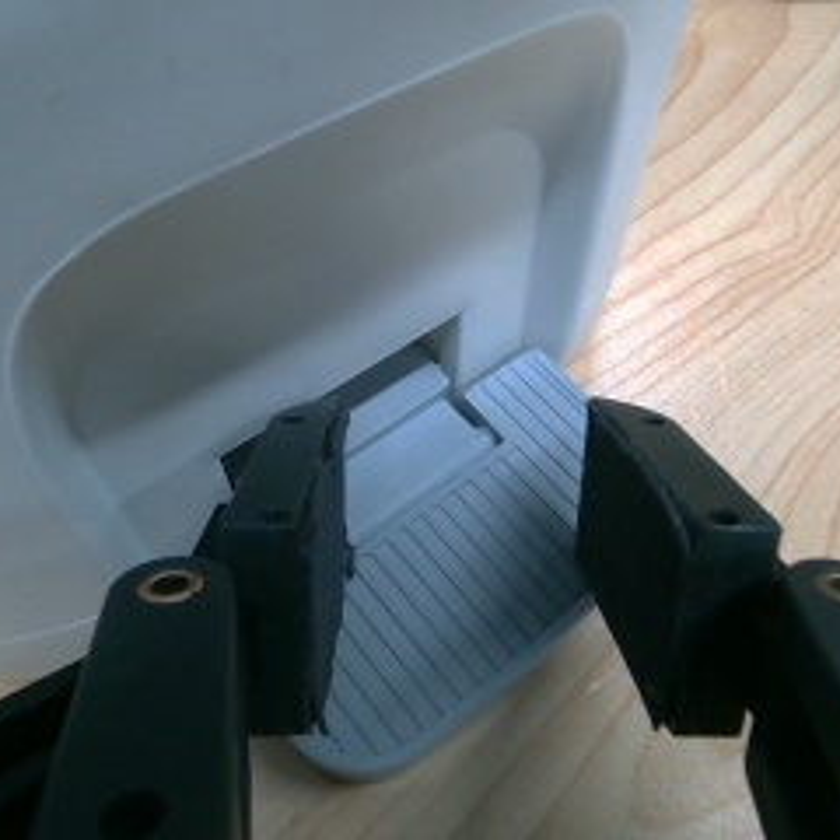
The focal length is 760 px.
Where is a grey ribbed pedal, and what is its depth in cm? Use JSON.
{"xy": [467, 593], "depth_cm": 9.7}
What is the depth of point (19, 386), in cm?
6.3
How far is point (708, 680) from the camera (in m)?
0.07
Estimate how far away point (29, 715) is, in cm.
6.2
